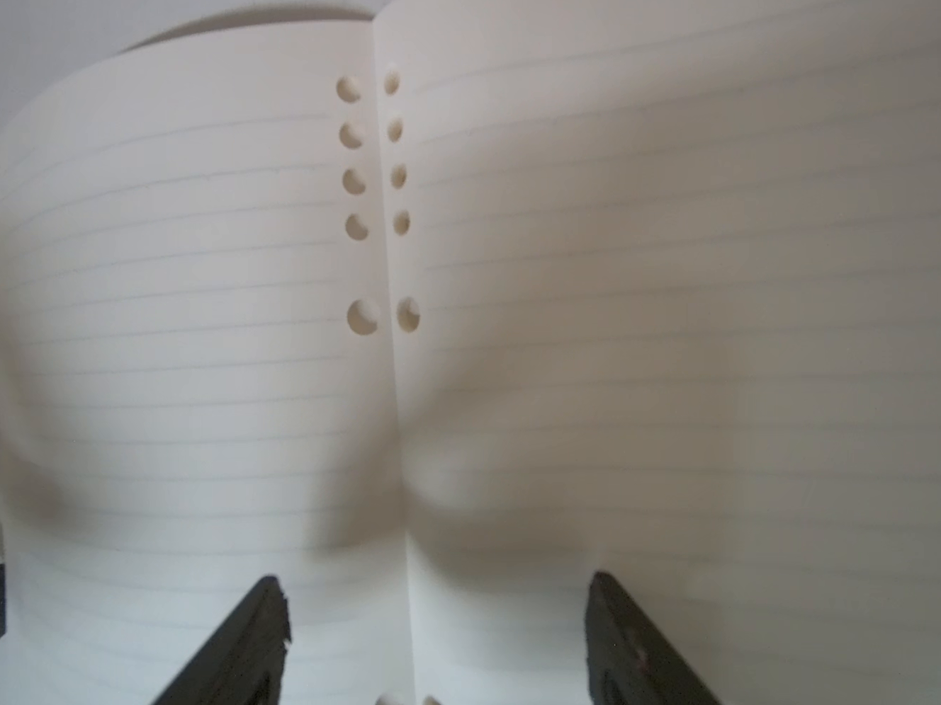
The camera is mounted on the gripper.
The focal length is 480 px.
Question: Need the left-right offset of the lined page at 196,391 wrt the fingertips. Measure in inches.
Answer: left by 2.4

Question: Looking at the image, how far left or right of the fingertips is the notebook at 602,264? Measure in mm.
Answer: right by 37

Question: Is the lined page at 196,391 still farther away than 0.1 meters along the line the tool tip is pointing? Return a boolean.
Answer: False

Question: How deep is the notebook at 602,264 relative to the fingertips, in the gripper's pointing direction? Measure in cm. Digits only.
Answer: 3.2

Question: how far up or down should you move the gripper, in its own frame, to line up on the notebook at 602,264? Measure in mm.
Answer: up by 57

